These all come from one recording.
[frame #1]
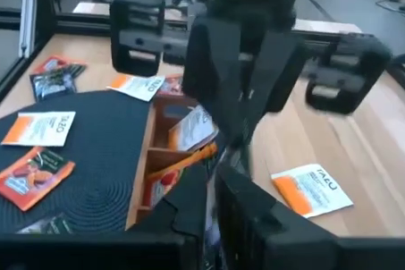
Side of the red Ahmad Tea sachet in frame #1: left.
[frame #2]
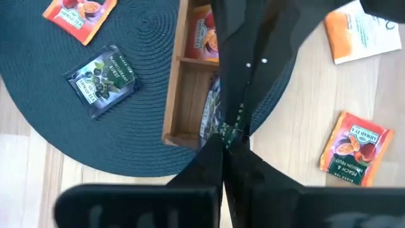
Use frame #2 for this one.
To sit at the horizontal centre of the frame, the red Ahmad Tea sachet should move left.
